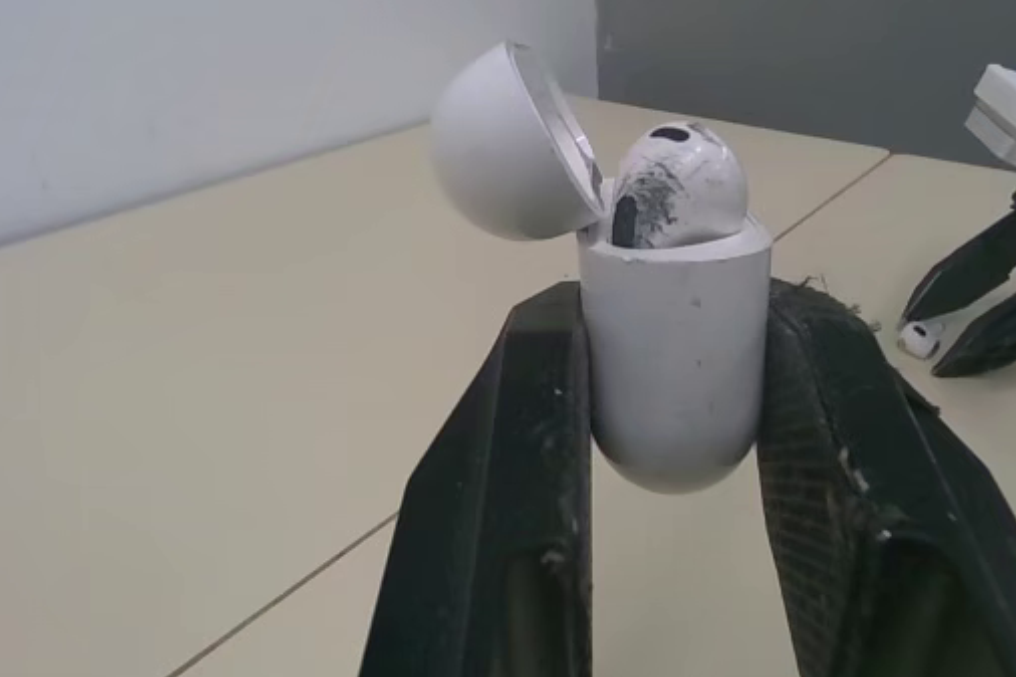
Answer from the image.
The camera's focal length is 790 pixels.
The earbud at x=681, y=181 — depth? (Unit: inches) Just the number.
3.0
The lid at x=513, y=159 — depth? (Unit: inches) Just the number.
2.9
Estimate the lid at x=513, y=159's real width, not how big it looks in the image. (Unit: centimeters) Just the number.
1.4
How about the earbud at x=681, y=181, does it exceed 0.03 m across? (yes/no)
No
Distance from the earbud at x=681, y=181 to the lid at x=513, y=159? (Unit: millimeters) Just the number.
16
